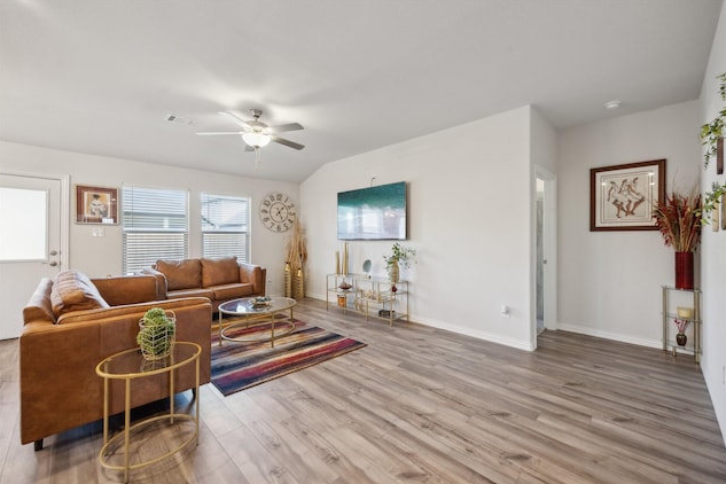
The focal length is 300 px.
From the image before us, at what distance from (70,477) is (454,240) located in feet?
12.6

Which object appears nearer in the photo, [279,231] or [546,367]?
[546,367]

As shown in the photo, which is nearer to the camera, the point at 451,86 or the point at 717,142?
the point at 717,142

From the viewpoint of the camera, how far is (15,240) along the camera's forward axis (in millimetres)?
3760

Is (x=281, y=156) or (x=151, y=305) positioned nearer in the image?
(x=151, y=305)

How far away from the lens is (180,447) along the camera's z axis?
173 centimetres

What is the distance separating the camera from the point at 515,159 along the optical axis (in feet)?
11.2

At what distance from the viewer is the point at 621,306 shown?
3.61 meters

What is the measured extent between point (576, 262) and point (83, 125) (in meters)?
6.34

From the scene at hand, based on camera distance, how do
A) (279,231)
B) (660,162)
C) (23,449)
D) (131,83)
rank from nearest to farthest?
1. (23,449)
2. (131,83)
3. (660,162)
4. (279,231)

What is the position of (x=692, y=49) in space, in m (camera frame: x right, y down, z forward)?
(2.58, -1.51, 2.38)

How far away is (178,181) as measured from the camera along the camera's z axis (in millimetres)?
5042

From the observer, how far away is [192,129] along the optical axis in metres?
3.98

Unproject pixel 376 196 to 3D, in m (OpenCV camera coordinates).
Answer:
(0.22, -0.72, 4.85)

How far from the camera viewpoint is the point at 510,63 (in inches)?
102

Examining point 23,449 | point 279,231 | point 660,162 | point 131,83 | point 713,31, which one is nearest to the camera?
point 23,449

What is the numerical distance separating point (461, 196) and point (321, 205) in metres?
2.98

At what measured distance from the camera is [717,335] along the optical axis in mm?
2147

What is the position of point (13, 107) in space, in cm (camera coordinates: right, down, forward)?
(-365, -140, 317)

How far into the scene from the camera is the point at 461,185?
390 cm

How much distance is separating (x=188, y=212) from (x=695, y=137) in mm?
6791

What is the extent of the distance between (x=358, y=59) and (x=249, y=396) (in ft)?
9.51

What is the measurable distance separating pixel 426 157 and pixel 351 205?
1.58 metres
